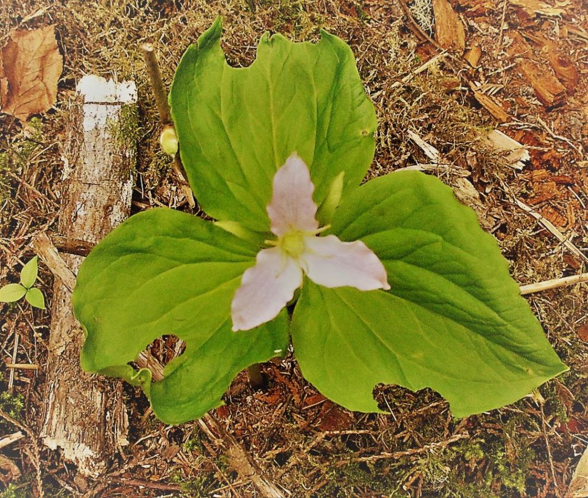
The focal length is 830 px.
<question>depth of the white trillium flower
In millimeters, please.</question>
<answer>480</answer>
<question>depth of the spot at pixel <193, 304>
In millimeters, please.</question>
<answer>486</answer>
<question>depth of the thin stick at <163, 106>
In millimeters, please.</question>
<answer>518</answer>
<question>depth of the large green leaf at <421, 308>
In millimeters, please.</question>
<answer>492</answer>
<question>depth of the trillium plant
In millimeters, please.</question>
<answer>480</answer>
<question>depth of the weathered wooden log
In millimeters, please.</question>
<answer>556</answer>
<question>Distance of the pale pink petal at <343, 263> relative to the large green leaf at <421, 308>? In millimeters, please.</question>
<answer>58</answer>
<question>Along the viewing direction, how far away is the pale pink petal at <343, 263>? In millimeters, please.</question>
<answer>471</answer>
